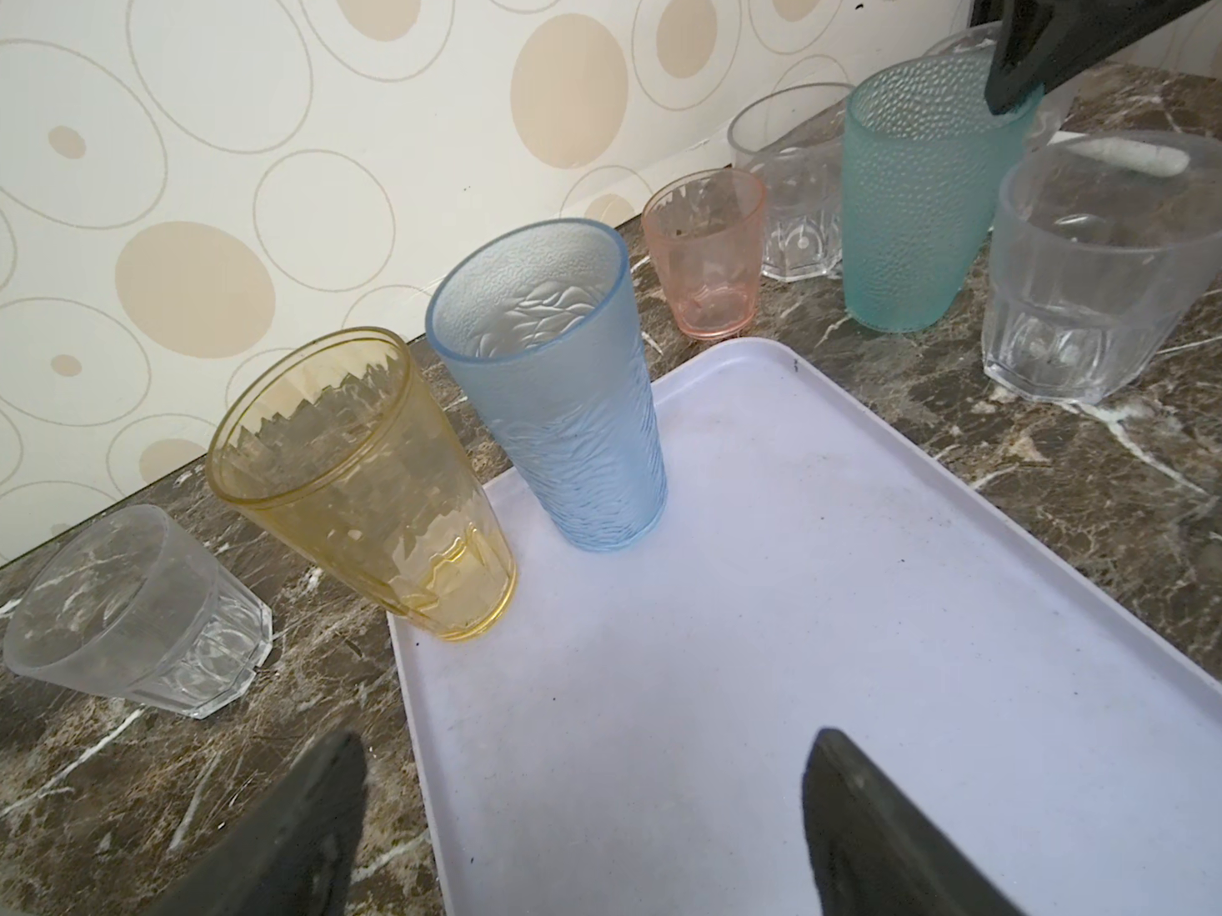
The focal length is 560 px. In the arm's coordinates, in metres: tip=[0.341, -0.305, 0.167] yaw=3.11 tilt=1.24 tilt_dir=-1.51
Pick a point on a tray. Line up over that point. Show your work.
Tray: at (830, 593)
Spot straight below the gripper: (689, 902)
Gap right in the picture ≈ 0.078 m
Gap up in the picture ≈ 0.100 m
Picture right, in the arm's axes = (cos(yaw), sin(yaw)) = (cos(3.11), sin(3.11)) = (-1.000, 0.032)
Picture up, in the arm's axes = (-sin(yaw), cos(yaw)) = (-0.032, -1.000)
Move = gap right × picture right + gap up × picture up = 0.078 × (-1.000, 0.032) + 0.100 × (-0.032, -1.000) = (-0.081, -0.098) m
Goal = tip + move = (0.341, -0.305) + (-0.081, -0.098) = (0.260, -0.403) m
Length of the move = √((-0.081)² + (-0.098)²) = 0.127 m
Lined up before moving (within 0.02 m)? 0.127 ≥ 0.02, so no
